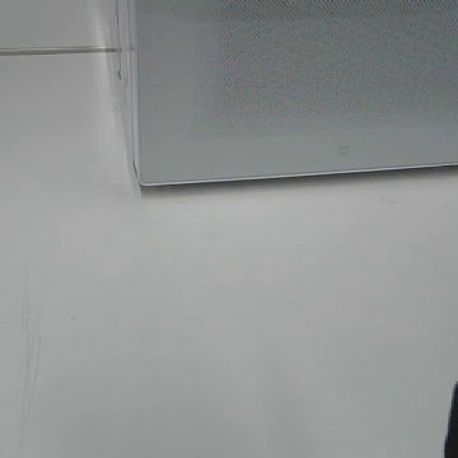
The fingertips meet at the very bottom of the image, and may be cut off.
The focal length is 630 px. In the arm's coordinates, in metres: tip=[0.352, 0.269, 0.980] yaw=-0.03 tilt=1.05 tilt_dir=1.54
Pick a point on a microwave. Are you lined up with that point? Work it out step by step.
Microwave: at (244, 89)
Where the gripper would land if lowered straight down: below the image
Error right in the image ~ 0.038 m
Error up in the image ~ 0.346 m
Image right, in the arm's axes = (cos(yaw), sin(yaw)) = (cos(-0.03), sin(-0.03)) = (1.000, -0.030)
Image up, in the arm's axes = (-sin(yaw), cos(yaw)) = (0.030, 1.000)
Move = error right * image right + error up * image up = 0.038 * (1.000, -0.030) + 0.346 * (0.030, 1.000) = (0.048, 0.345) m
Goal = tip + move = (0.352, 0.269) + (0.048, 0.345) = (0.400, 0.614) m
Length of the move = sqrt(0.048**2 + 0.345**2) = 0.348 m
Lined up (within 0.02 m)? 0.348 >= 0.02, so no
